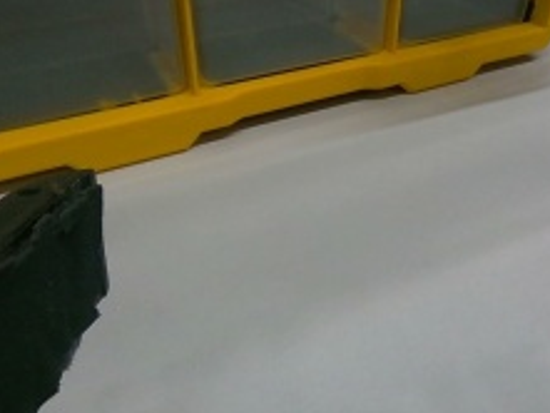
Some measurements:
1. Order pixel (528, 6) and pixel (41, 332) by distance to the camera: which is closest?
Pixel (41, 332).
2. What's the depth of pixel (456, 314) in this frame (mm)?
188 mm.
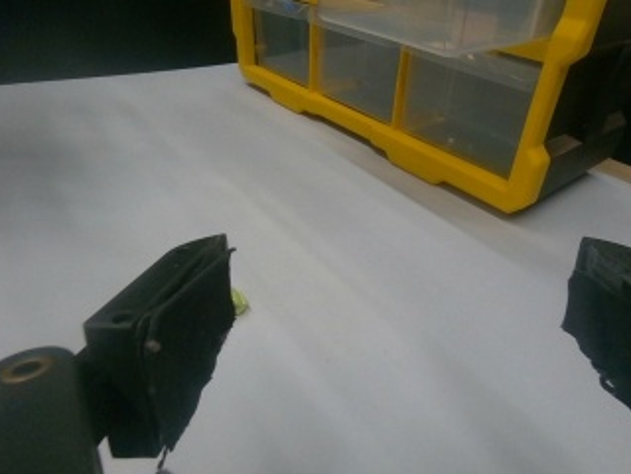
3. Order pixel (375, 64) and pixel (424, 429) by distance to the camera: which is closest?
Pixel (424, 429).
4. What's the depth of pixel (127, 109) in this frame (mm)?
458 mm.
